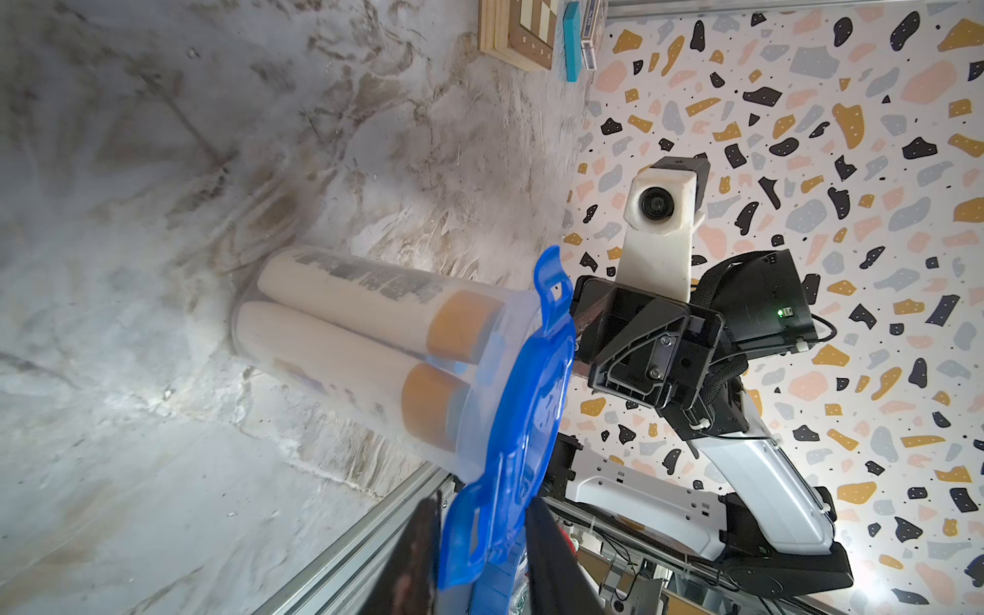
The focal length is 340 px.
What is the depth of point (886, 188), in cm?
59.2
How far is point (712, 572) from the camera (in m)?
0.43
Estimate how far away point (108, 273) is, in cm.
12.2
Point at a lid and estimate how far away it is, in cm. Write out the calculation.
Position in the image: (487, 513)
Edges: (464, 582), (571, 283)
Size in the image = √((571 - 464)² + (582 - 283)²) = 318 px
Physical size ≈ 9.4 cm
Depth = focal length · physical size / size in the image = 340 · 9.4 / 318 = 10.1 cm
